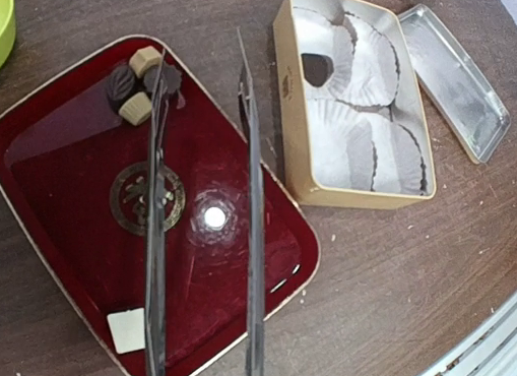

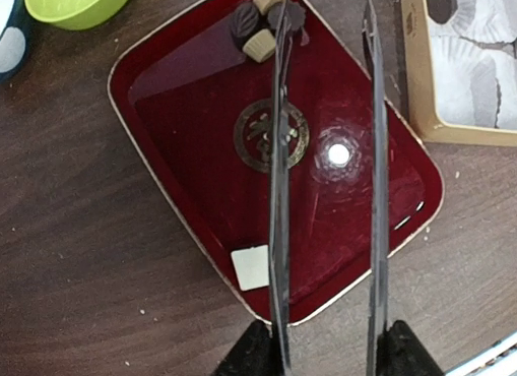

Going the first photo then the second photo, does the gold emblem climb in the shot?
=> yes
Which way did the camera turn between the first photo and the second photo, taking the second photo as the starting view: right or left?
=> right
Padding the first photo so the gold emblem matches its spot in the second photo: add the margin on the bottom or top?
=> bottom
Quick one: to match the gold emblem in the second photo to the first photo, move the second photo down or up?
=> down
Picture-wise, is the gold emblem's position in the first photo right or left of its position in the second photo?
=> left
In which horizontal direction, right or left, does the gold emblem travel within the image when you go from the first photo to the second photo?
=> right
